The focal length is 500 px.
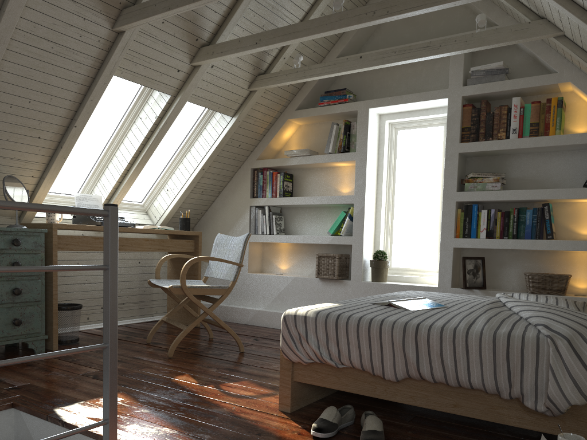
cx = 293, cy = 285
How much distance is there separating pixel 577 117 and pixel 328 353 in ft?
8.29

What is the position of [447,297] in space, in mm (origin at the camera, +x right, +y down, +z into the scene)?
(820, 64, 2675)

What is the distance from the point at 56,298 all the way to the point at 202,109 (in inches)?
74.6

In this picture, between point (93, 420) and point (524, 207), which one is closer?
point (93, 420)

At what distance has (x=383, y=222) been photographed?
4.08 m

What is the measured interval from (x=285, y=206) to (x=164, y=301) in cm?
142

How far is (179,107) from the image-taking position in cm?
349

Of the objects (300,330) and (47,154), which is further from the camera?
(47,154)

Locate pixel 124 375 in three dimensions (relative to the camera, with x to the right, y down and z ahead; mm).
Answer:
(-891, 476, 2661)

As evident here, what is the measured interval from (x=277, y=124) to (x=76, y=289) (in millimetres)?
2128

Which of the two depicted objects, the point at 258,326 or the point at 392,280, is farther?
the point at 258,326

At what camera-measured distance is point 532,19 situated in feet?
9.07

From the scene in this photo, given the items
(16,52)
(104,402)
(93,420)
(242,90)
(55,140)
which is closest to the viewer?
(104,402)

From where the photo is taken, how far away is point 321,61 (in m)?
4.03

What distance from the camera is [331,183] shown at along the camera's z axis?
4276 mm

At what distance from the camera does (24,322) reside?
9.85 feet

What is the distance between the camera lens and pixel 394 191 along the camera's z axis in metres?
4.08

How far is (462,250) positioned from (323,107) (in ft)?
5.20

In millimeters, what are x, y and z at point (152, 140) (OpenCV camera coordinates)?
(-1009, -1039, 3599)

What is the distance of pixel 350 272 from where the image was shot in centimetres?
421

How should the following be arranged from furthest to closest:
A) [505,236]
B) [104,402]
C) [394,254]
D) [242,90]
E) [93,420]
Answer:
[394,254]
[242,90]
[505,236]
[93,420]
[104,402]

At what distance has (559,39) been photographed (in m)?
2.70

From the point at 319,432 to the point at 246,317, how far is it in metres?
2.70
